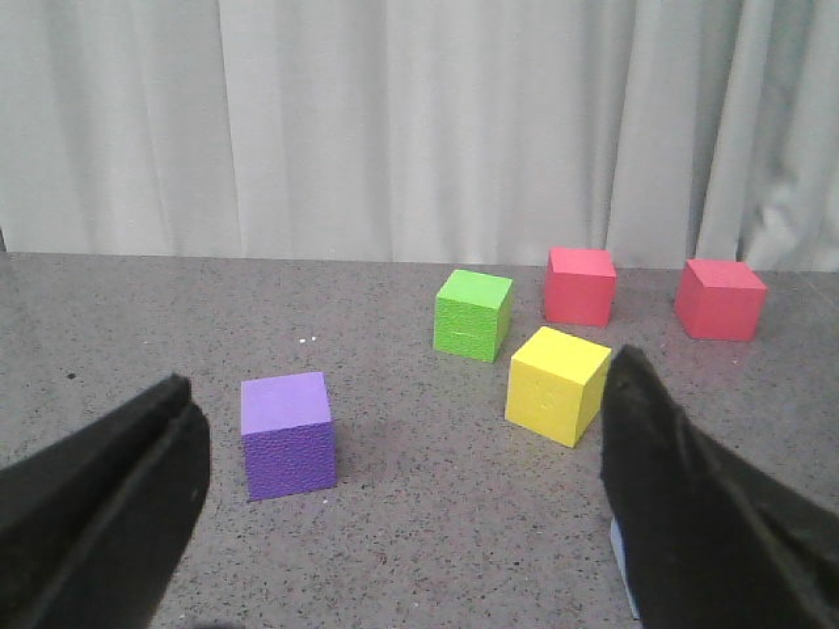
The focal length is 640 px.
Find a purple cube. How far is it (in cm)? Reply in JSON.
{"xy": [286, 418], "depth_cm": 43.7}
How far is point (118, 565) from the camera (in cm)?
7.7
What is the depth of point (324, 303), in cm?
69.6
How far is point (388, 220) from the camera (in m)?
0.77
